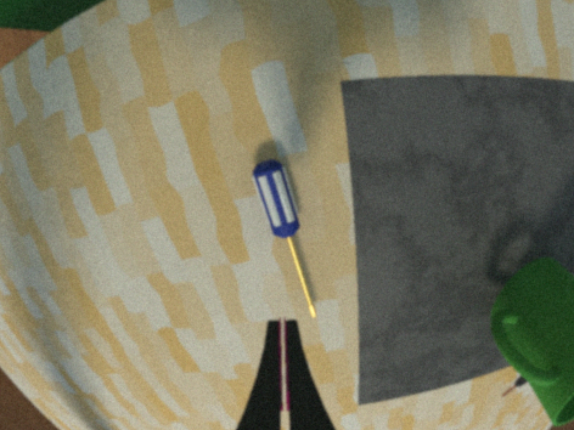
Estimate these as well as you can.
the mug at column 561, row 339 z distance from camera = 14.5 cm
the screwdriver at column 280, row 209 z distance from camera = 17.2 cm
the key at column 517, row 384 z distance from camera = 27.6 cm
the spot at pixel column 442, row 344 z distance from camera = 24.0 cm
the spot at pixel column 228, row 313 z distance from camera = 22.4 cm
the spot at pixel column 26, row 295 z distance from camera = 22.6 cm
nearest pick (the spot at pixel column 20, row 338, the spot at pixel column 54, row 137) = the spot at pixel column 54, row 137
